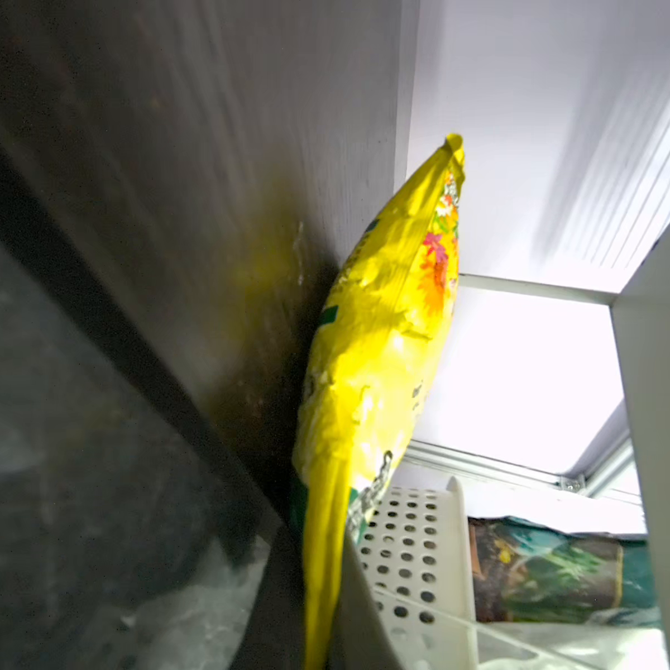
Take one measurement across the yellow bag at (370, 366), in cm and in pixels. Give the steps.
Physical size ≈ 11.5 cm
Opposite edges: (305, 579), (437, 149)
Size in the image = √((437 − 305)² + (579 − 149)²) = 450 px
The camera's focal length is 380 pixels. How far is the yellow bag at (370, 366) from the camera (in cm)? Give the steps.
Distance = focal length × physical size / size in the image = 380 × 11.5 / 450 = 9.7 cm
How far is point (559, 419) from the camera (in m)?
0.63
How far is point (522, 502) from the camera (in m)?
0.73
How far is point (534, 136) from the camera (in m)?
0.37
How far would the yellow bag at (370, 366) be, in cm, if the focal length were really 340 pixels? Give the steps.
Distance = focal length × physical size / size in the image = 340 × 11.5 / 450 = 8.7 cm
